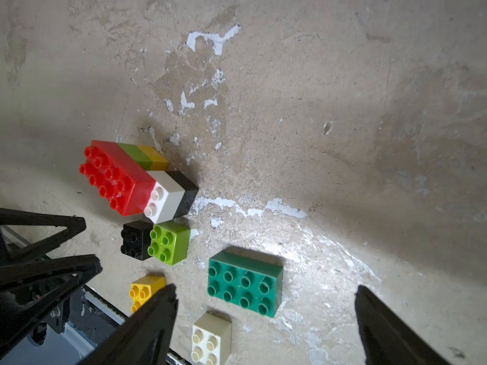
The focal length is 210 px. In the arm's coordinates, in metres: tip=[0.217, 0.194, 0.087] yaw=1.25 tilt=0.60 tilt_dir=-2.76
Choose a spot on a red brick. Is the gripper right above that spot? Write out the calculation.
Red brick: at (115, 177)
Where the gripper would land: (301, 246)
Gap right in the picture ≈ -0.138 m
Gap up in the picture ≈ 0.051 m
Picture right, in the arm's axes = (cos(yaw), sin(yaw)) = (cos(1.25), sin(1.25)) = (0.315, 0.949)
Picture up, in the arm's axes = (-sin(yaw), cos(yaw)) = (-0.949, 0.315)
Move = gap right × picture right + gap up × picture up = -0.138 × (0.315, 0.949) + 0.051 × (-0.949, 0.315) = (-0.092, -0.115) m
Target = tip + move = (0.217, 0.194) + (-0.092, -0.115) = (0.125, 0.079) m
Length of the move = √((-0.092)² + (-0.115)²) = 0.147 m
Lined up (within 0.02 m)? 0.147 ≥ 0.02, so no
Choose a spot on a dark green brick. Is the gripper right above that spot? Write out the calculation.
Dark green brick: at (245, 286)
Where the gripper would land: (301, 246)
Gap right in the picture ≈ -0.040 m
Gap up in the picture ≈ -0.029 m
Picture right, in the arm's axes = (cos(yaw), sin(yaw)) = (cos(1.25), sin(1.25)) = (0.315, 0.949)
Picture up, in the arm's axes = (-sin(yaw), cos(yaw)) = (-0.949, 0.315)
Move = gap right × picture right + gap up × picture up = -0.040 × (0.315, 0.949) + (-0.029) × (-0.949, 0.315) = (0.015, -0.047) m
Target = tip + move = (0.217, 0.194) + (0.015, -0.047) = (0.232, 0.147) m
Length of the move = √(0.015² + (-0.047)²) = 0.049 m
Lined up (within 0.02 m)? 0.049 ≥ 0.02, so no
